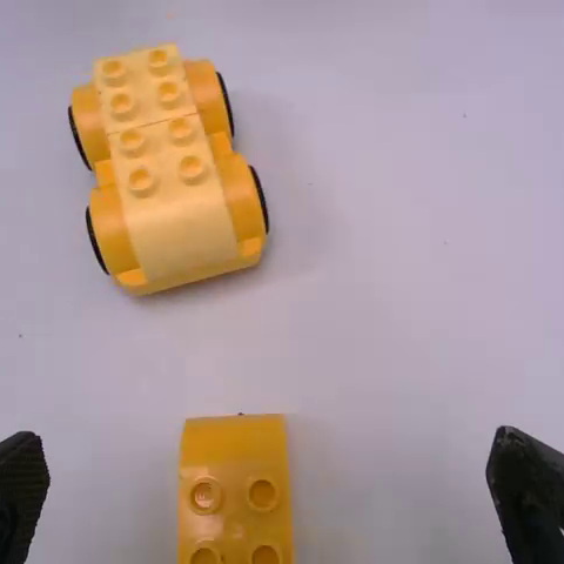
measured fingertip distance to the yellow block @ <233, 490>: 3.5 centimetres
